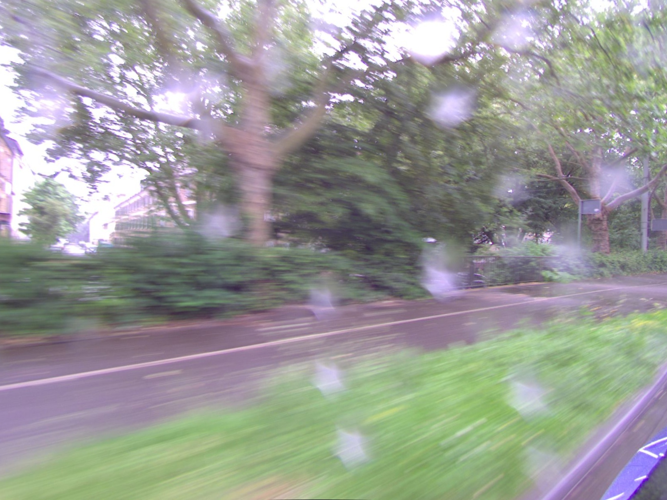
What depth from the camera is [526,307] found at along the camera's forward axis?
358 inches

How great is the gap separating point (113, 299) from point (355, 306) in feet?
14.7

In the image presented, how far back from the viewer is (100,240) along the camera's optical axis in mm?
5900

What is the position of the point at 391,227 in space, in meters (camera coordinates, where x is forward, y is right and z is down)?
(9.55, 1.33, -0.50)

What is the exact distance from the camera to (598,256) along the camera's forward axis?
19430mm

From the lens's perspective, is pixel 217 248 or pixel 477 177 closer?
pixel 217 248

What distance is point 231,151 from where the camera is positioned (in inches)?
296

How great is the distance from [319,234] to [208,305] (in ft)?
13.4

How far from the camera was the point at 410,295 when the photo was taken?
9550 millimetres

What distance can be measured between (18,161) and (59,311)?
56.7 metres

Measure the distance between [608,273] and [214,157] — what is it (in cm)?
1974

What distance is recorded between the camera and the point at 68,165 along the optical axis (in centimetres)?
2176

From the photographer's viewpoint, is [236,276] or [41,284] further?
[236,276]

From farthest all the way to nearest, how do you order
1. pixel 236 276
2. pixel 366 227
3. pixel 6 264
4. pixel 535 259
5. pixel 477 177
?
1. pixel 535 259
2. pixel 477 177
3. pixel 366 227
4. pixel 236 276
5. pixel 6 264

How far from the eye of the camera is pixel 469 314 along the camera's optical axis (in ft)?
25.9

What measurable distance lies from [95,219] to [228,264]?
198 centimetres

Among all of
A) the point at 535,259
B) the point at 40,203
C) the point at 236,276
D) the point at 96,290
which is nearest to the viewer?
the point at 96,290

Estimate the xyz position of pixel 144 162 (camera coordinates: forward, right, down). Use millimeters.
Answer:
(24972, -11590, -5153)

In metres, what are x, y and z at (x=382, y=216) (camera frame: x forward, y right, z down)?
(9.43, 1.10, -0.72)

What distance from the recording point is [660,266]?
26.4 m

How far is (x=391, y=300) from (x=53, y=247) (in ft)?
21.3

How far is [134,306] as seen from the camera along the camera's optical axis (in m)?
5.69

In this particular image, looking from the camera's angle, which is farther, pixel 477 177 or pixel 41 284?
pixel 477 177
